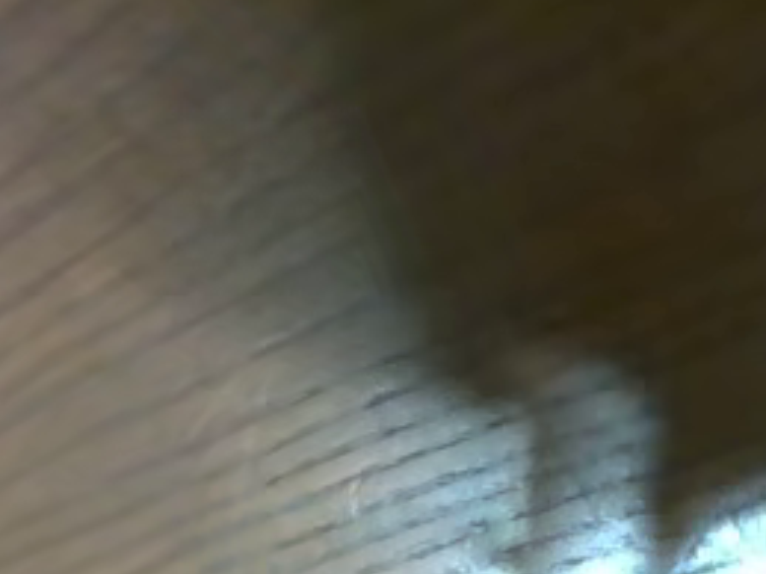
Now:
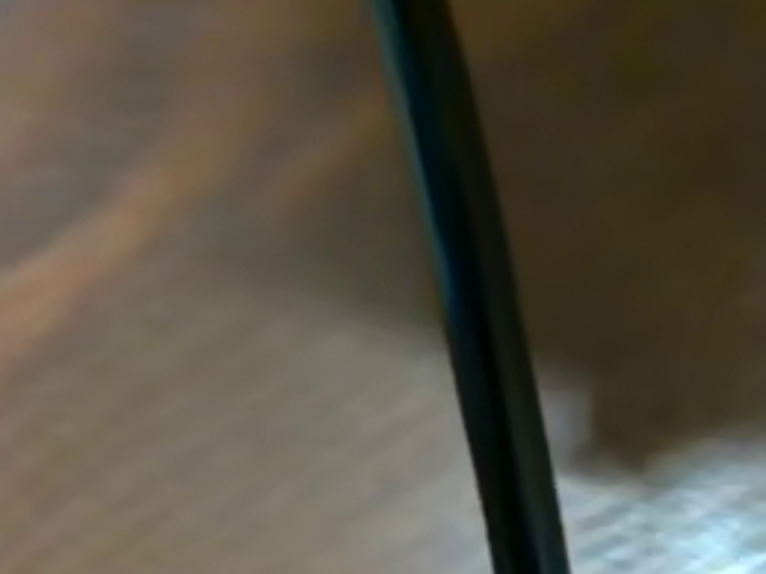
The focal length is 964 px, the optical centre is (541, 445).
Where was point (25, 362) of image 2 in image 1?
out of view
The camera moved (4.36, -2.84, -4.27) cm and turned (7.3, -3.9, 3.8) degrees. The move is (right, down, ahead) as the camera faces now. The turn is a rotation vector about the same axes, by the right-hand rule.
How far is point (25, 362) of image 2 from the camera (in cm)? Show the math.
Match in image 1: out of view, so can't triangulate
Estimated depth ≈ 13.2 cm
